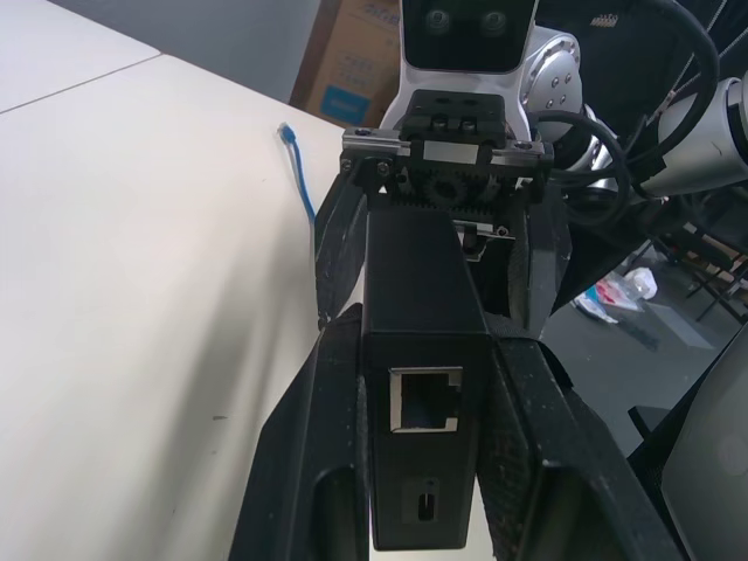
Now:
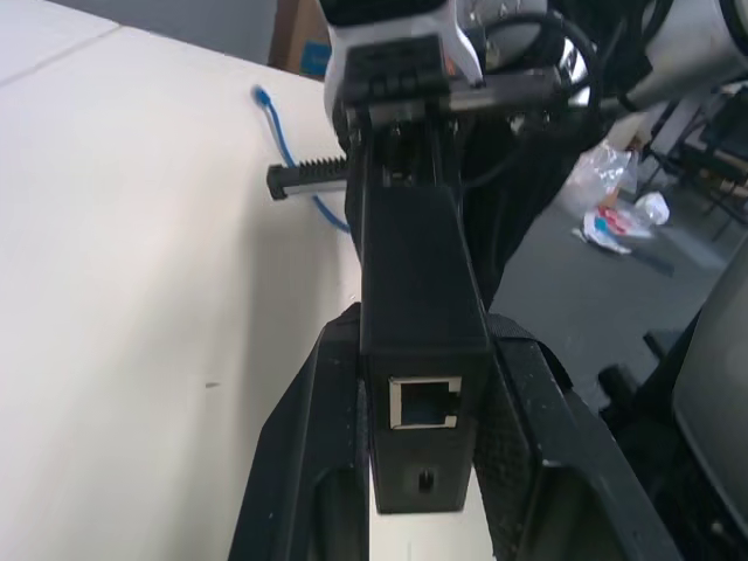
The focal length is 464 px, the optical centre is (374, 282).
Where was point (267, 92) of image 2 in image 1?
[292, 131]
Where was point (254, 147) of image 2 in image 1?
[276, 184]
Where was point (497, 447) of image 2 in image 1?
on the gripper
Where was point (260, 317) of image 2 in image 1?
[270, 353]
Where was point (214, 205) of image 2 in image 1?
[234, 236]
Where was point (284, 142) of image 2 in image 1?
[303, 179]
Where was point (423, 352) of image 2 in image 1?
moved
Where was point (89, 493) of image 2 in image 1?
[88, 517]
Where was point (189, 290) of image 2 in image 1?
[204, 318]
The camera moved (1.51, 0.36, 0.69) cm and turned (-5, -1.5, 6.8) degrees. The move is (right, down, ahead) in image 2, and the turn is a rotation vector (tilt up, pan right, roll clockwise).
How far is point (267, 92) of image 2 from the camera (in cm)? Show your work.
Same point in image 1: (292, 131)
Lens distortion: small
With the camera's turn undone = (292, 131) rotated by (5, 1.5, -6.8) degrees = (282, 96)
Disparity in x = 282 - 267 = 15 px
Pixels from centre = 282 - 374 = -92 px
Depth = (focal length · move right - pixels from centre · move ahead) / disparity = (464 · 1.51 - (-92) · 0.69) / 15 = (700.64 - (-63.48)) / 15 = 764.12 / 15 = 50.9 cm
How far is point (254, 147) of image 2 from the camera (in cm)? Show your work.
Same point in image 1: (276, 184)
Lens distortion: small
With the camera's turn undone = (276, 184) rotated by (5, 1.5, -6.8) degrees = (273, 153)
Disparity in x = 273 - 254 = 19 px
Pixels from centre = 273 - 374 = -101 px
Depth = (focal length · move right - pixels from centre · move ahead) / disparity = (464 · 1.51 - (-101) · 0.69) / 19 = (700.64 - (-69.69)) / 19 = 770.33 / 19 = 40.5 cm
